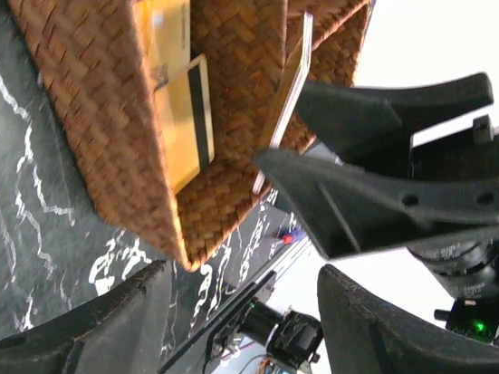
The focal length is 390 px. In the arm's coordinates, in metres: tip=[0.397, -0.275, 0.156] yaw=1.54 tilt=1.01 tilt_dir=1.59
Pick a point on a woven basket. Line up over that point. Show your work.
Woven basket: pixel (83, 40)
Going straight down, the gripper lands at: (15, 148)
Offset right in the picture ≈ 0.024 m
Offset up in the picture ≈ 0.057 m
Picture right, in the arm's axes = (cos(yaw), sin(yaw)) = (cos(1.54), sin(1.54)) = (0.031, 1.000)
Picture up, in the arm's axes = (-sin(yaw), cos(yaw)) = (-1.000, 0.031)
Move = offset right × picture right + offset up × picture up = 0.024 × (0.031, 1.000) + 0.057 × (-1.000, 0.031) = (-0.056, 0.026) m
Goal = tip + move = (0.397, -0.275) + (-0.056, 0.026) = (0.341, -0.249) m
Length of the move = √((-0.056)² + 0.026²) = 0.062 m
Already lined up (within 0.02 m)? 0.062 ≥ 0.02, so no
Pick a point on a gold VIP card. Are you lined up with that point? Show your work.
Gold VIP card: pixel (182, 97)
Going straight down, the gripper lands at: (15, 148)
Offset right in the picture ≈ 0.096 m
Offset up in the picture ≈ -0.010 m, ignoring height (the point only appears above the landing spot because of the viewpoint)
Picture right, in the arm's axes = (cos(yaw), sin(yaw)) = (cos(1.54), sin(1.54)) = (0.031, 1.000)
Picture up, in the arm's axes = (-sin(yaw), cos(yaw)) = (-1.000, 0.031)
Move = offset right × picture right + offset up × picture up = 0.096 × (0.031, 1.000) + (-0.010) × (-1.000, 0.031) = (0.013, 0.096) m
Goal = tip + move = (0.397, -0.275) + (0.013, 0.096) = (0.410, -0.179) m
Length of the move = √(0.013² + 0.096²) = 0.097 m
Lined up (within 0.02 m)? 0.097 ≥ 0.02, so no
